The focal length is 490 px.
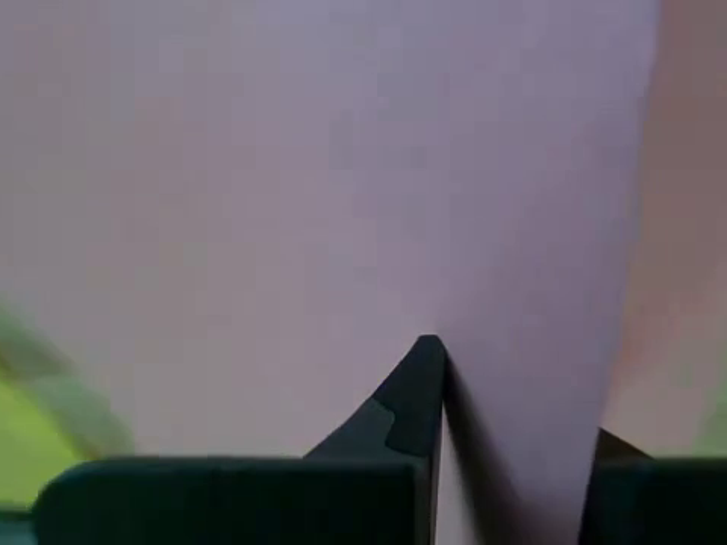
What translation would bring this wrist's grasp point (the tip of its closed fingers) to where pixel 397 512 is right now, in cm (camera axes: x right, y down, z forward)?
(-1.7, -0.2, -7.4)

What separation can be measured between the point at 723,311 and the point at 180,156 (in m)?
0.194

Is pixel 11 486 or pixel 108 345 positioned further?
pixel 11 486

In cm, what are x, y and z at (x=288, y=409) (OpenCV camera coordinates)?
(-3.7, 6.9, 24.9)

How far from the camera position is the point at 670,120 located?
5.00 inches

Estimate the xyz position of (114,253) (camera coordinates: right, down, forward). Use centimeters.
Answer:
(-9.8, -0.7, 20.1)

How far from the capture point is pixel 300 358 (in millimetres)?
221

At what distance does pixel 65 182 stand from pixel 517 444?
182mm

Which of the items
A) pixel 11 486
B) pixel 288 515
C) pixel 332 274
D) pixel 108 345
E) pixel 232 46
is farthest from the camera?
pixel 11 486

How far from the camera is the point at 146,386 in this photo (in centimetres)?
25.9

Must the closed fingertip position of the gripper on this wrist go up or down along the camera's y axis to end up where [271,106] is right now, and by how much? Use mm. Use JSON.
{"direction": "up", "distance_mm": 68}

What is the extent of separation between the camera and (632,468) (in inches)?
1.48

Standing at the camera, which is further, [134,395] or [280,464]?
[134,395]

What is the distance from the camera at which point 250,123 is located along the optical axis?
0.153 meters

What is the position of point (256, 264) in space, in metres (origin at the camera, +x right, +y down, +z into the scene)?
(-0.040, -0.003, 0.191)

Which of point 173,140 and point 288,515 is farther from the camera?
point 173,140

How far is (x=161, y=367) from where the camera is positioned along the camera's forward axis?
0.246 metres

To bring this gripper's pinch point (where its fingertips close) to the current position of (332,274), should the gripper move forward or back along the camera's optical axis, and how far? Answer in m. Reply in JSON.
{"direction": "forward", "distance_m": 0.079}

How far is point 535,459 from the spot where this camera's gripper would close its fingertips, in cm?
5.1

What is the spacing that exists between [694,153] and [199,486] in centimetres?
15.1

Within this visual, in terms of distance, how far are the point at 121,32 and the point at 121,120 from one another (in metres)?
0.028

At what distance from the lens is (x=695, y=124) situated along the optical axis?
126mm

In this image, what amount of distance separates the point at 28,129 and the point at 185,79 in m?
0.064

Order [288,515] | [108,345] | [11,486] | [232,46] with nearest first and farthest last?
1. [288,515]
2. [232,46]
3. [108,345]
4. [11,486]

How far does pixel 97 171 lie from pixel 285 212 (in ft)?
0.219

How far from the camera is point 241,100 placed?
0.149 m

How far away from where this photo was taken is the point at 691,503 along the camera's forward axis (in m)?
0.032
